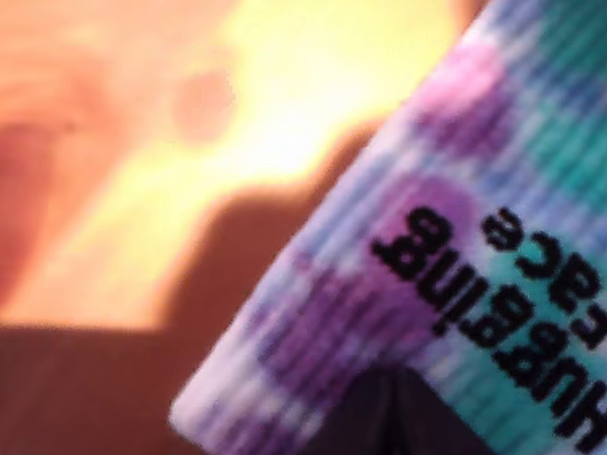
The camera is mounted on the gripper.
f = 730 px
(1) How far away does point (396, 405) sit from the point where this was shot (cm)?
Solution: Roughly 11.5 centimetres from the viewpoint.
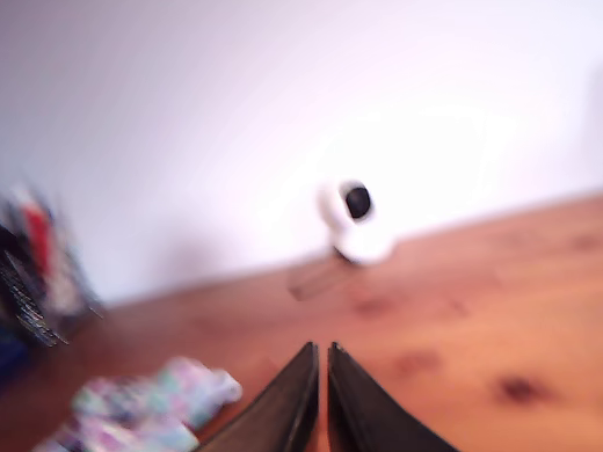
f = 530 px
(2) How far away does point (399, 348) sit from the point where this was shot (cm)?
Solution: Roughly 52.8 centimetres from the viewpoint.
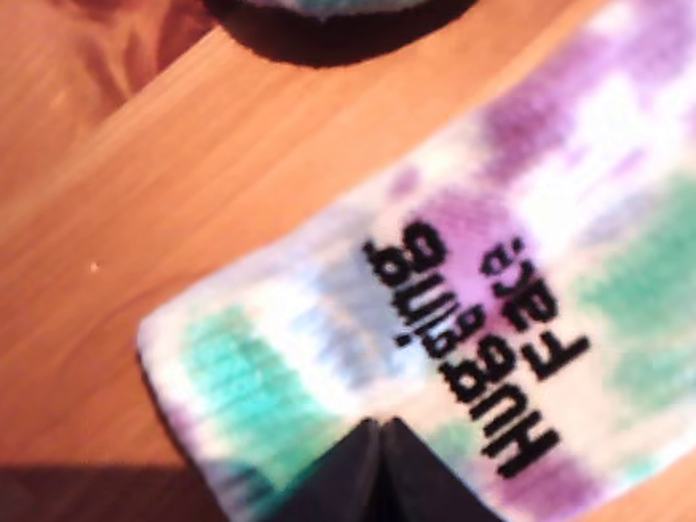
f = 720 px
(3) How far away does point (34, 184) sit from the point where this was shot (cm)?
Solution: Roughly 12.6 centimetres from the viewpoint.
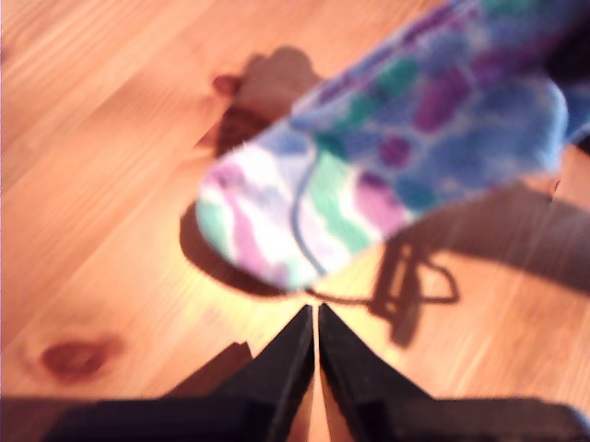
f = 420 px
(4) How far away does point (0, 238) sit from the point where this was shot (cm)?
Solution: Roughly 18.1 centimetres from the viewpoint.
